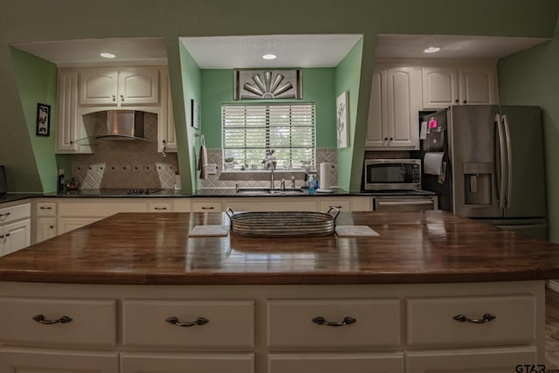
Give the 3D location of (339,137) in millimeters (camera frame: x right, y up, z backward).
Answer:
(718, 587, -4191)

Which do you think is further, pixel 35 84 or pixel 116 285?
pixel 35 84

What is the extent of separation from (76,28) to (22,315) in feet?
9.94

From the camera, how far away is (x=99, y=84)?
160 inches

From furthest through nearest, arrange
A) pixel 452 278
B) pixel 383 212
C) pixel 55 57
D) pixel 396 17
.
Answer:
pixel 55 57
pixel 396 17
pixel 383 212
pixel 452 278

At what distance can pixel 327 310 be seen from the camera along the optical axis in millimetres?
1084

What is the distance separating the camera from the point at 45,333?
3.65 feet

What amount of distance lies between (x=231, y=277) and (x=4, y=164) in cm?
392

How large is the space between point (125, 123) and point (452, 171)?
358 centimetres

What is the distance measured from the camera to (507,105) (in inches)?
146

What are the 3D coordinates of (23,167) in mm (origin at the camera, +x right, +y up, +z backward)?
(-2787, 209, -3799)

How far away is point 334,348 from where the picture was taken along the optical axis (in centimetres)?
108

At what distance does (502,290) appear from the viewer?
1.11 meters

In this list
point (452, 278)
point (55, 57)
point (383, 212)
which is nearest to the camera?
point (452, 278)

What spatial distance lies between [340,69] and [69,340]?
3.82 meters

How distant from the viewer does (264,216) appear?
6.03ft

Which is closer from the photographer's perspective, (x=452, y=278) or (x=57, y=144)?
(x=452, y=278)

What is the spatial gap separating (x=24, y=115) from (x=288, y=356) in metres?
3.84

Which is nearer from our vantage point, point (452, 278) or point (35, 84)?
point (452, 278)

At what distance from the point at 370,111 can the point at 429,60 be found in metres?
0.89

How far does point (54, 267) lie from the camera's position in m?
1.12

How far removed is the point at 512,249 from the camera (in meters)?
1.32

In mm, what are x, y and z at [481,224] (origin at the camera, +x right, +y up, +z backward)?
(1067, -203, -1844)
